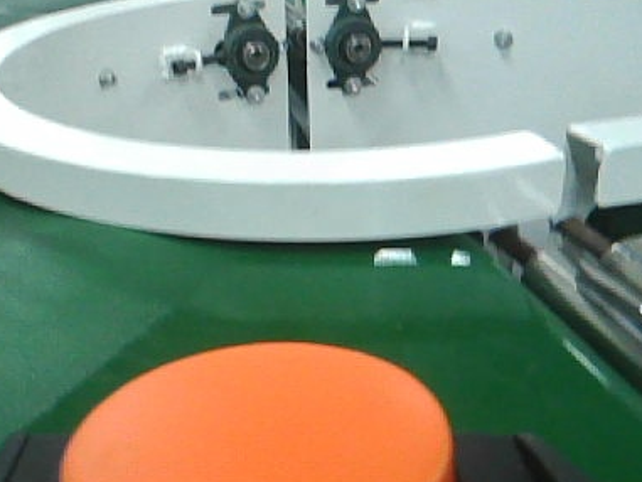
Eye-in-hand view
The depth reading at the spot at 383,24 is 87.2 centimetres.
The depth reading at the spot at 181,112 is 83.0 centimetres.
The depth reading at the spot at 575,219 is 42.1 centimetres.
